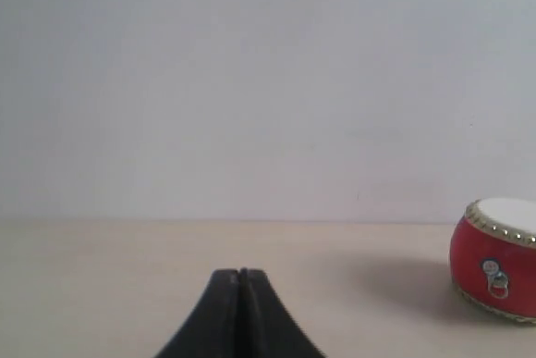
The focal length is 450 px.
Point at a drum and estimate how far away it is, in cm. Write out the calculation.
Location: (497, 260)
Edge pixels: (492, 198), (492, 310)
Size in the image = 310 - 198 = 112 px
Actual size ~ 13.0 cm
Distance from the camera = focal length * actual size / size in the image = 450 * 13.0 / 112 = 52.2 cm
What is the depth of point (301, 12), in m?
0.601
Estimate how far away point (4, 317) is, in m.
0.478
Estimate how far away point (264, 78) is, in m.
0.631
